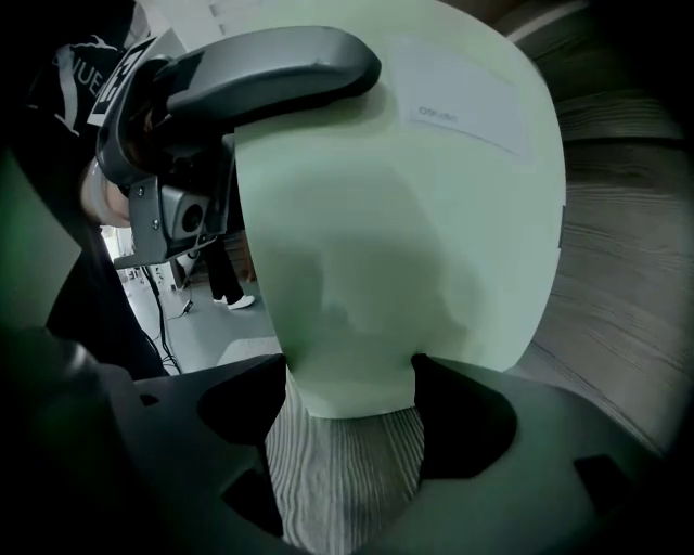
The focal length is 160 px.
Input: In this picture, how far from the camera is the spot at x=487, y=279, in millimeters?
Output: 80mm
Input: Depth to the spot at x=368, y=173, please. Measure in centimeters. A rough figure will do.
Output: 6cm
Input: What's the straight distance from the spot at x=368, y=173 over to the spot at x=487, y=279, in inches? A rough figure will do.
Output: 3in
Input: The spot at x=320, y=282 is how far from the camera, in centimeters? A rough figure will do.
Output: 7cm
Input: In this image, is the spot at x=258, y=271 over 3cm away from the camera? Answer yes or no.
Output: Yes
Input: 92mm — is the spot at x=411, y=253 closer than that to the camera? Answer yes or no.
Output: Yes
